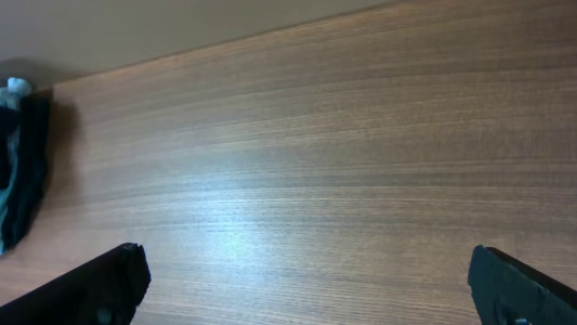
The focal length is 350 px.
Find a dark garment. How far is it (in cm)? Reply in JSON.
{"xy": [26, 190], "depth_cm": 58.9}
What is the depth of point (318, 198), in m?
0.407
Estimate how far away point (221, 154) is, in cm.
48.1
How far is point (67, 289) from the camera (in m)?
0.065
